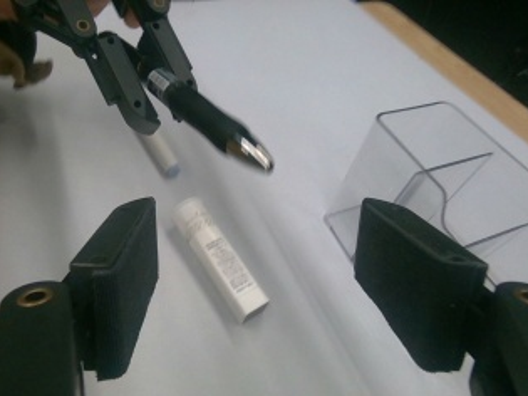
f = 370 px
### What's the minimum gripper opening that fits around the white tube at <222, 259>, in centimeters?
2.2cm.

